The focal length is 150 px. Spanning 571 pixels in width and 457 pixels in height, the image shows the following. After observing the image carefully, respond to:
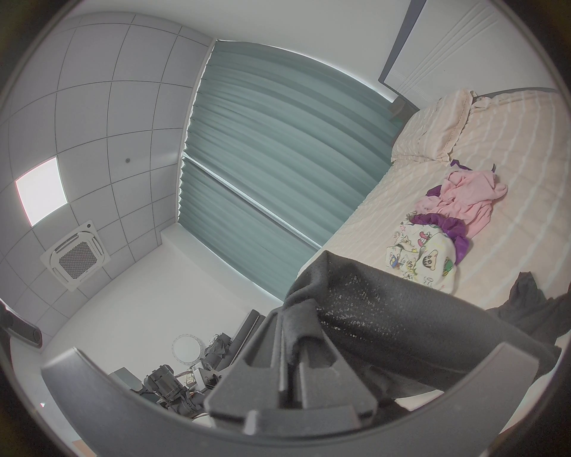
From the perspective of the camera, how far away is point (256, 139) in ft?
5.36

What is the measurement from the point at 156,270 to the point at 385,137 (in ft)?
13.36

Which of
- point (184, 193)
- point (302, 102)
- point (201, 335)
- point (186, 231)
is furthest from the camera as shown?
point (186, 231)

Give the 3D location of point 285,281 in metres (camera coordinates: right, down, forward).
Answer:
(0.007, 0.910, 2.592)

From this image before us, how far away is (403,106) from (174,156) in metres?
2.97

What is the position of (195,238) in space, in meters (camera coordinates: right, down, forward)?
(-1.871, 0.202, 2.945)

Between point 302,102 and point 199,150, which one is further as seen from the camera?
point 199,150

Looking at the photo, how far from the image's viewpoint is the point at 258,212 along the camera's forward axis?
6.915 ft

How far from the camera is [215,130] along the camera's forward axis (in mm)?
1729

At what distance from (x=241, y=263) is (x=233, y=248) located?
329 mm

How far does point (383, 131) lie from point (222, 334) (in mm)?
3292

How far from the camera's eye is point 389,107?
3.375 ft

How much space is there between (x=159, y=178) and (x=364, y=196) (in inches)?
115.42

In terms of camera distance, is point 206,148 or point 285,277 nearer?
point 206,148

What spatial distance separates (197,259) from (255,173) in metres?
2.01

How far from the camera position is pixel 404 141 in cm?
75.2

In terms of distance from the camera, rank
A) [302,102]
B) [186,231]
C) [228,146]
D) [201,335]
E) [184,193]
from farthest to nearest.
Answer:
1. [186,231]
2. [184,193]
3. [201,335]
4. [228,146]
5. [302,102]

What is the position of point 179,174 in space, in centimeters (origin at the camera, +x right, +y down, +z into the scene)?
(-185.9, -95.8, 231.1)

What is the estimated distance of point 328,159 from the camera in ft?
4.88

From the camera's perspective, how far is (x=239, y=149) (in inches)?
69.25

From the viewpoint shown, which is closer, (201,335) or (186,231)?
(201,335)

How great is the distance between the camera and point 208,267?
8.852 feet

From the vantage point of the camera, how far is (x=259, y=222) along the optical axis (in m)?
2.18
